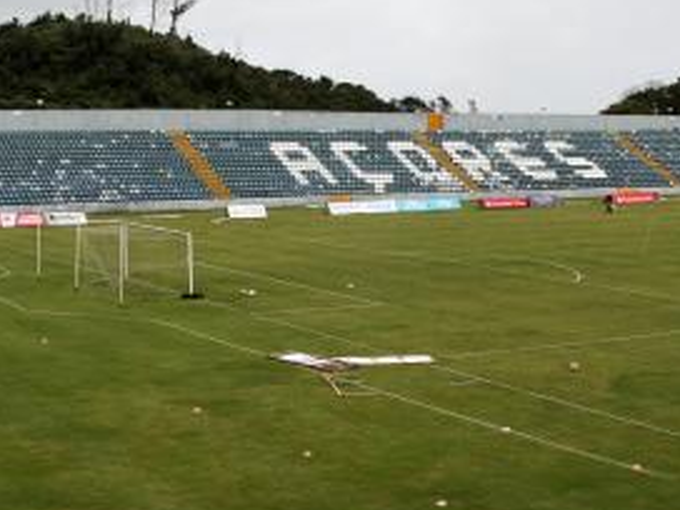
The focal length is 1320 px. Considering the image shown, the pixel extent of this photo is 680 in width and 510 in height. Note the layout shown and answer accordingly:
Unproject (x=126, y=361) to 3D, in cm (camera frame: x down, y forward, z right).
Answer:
(240, 2963, -483)

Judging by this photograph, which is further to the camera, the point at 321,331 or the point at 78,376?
the point at 321,331

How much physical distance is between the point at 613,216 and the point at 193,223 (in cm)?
2357

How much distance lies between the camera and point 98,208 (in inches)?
2990

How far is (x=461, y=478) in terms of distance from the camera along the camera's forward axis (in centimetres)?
2045

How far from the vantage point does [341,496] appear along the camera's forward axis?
19.5 meters

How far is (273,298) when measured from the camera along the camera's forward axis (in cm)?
3961

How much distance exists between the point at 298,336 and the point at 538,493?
46.4 feet

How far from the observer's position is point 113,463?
21161mm

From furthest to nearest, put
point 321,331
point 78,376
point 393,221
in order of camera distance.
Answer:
point 393,221, point 321,331, point 78,376

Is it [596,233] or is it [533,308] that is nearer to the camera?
[533,308]

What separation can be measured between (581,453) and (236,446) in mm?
5767

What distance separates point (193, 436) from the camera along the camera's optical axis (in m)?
23.0

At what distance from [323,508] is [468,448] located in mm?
4079

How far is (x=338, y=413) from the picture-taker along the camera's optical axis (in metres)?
24.7

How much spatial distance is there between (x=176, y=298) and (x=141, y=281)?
3.86m

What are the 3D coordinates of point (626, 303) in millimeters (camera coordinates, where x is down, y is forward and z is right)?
(1428, 38827, 8356)

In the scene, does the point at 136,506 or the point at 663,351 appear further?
the point at 663,351

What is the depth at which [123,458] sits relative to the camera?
2148 cm

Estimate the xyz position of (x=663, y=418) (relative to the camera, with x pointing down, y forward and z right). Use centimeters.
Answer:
(302, 2446, 595)

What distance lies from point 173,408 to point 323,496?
6.33 m

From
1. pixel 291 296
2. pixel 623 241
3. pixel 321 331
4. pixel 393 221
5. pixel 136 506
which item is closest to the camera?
pixel 136 506

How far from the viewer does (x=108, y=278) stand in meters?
43.4
